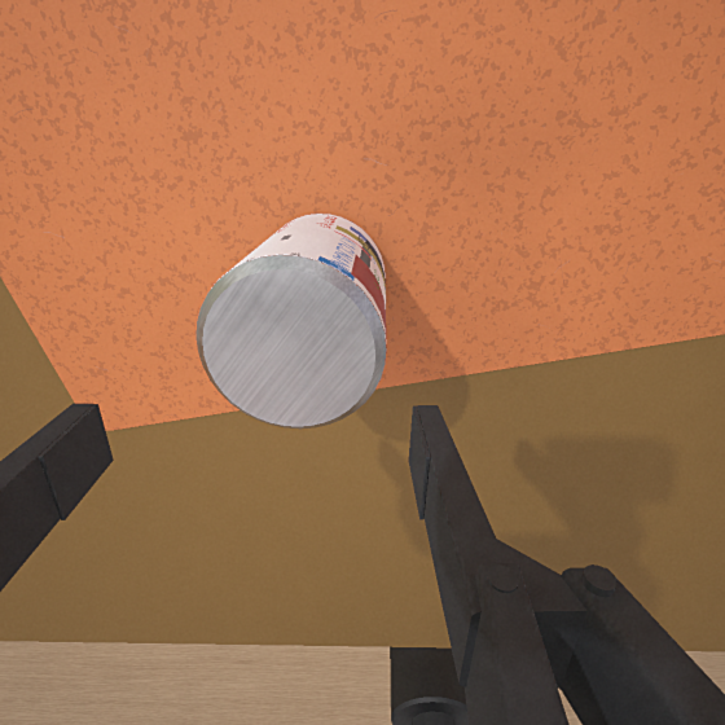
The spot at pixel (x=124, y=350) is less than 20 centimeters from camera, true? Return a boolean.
false
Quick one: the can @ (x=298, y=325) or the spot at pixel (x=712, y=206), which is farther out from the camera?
the spot at pixel (x=712, y=206)
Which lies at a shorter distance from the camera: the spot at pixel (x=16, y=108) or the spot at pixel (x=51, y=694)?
the spot at pixel (x=16, y=108)
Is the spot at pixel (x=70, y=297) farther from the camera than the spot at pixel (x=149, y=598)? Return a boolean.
false
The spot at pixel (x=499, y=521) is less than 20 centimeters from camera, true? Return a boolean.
false
